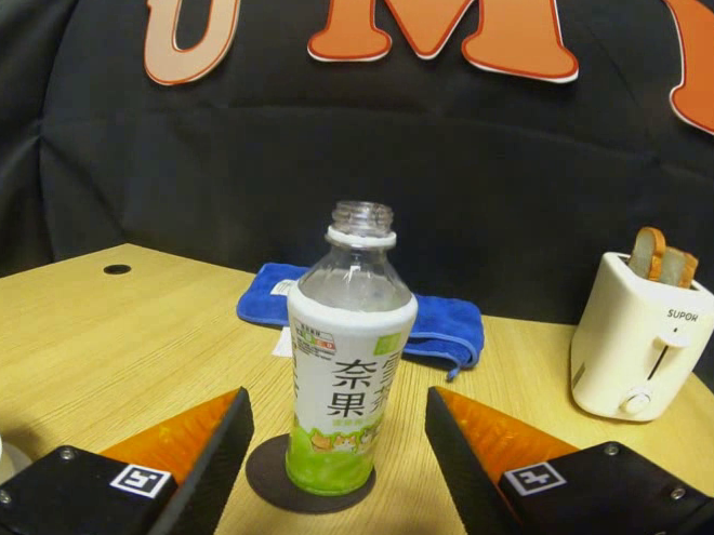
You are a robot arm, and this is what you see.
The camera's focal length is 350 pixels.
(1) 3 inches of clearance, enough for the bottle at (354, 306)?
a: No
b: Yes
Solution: b
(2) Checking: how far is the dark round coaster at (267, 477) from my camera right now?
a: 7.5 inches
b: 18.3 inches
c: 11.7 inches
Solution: a
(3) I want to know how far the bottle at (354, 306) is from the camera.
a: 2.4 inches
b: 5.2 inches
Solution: b
